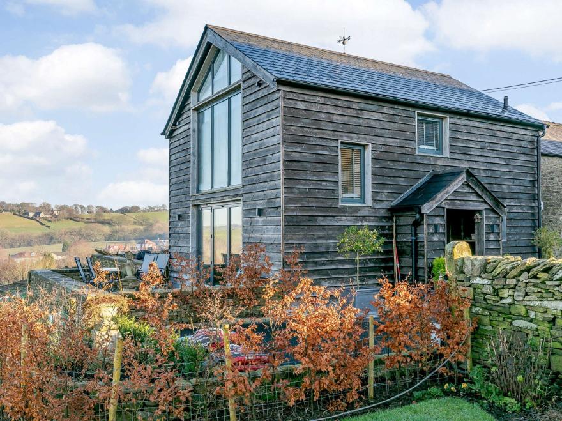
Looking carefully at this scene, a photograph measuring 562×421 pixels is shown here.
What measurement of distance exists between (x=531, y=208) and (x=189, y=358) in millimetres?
12348

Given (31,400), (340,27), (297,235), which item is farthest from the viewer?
(340,27)

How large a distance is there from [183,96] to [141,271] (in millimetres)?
5789

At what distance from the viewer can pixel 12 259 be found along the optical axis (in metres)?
21.4

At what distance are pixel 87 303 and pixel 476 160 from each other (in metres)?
10.9

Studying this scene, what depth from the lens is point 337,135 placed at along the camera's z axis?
37.1ft

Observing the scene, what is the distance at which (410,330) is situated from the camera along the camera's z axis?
672cm

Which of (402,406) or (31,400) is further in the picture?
(402,406)

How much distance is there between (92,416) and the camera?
16.5 feet

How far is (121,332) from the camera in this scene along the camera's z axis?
737 centimetres

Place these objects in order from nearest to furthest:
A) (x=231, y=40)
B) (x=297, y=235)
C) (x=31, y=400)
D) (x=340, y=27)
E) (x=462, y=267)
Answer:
1. (x=31, y=400)
2. (x=462, y=267)
3. (x=297, y=235)
4. (x=231, y=40)
5. (x=340, y=27)

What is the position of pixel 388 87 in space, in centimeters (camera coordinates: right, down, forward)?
(285, -325, 1286)

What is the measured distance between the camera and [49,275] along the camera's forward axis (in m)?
12.9

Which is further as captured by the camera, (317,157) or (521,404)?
(317,157)

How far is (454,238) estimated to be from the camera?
13797 mm

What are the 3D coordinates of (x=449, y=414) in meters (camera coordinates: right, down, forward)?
(1.99, 2.41, 5.71)

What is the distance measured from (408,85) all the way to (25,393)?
40.6ft

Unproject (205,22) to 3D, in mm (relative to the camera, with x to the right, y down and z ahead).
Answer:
(-2094, -5239, 13539)

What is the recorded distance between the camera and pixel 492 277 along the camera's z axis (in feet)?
23.1

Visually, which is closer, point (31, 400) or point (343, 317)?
point (31, 400)

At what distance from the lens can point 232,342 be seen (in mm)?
5688

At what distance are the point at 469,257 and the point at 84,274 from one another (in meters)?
10.3

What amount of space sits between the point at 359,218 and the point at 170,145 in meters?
7.62
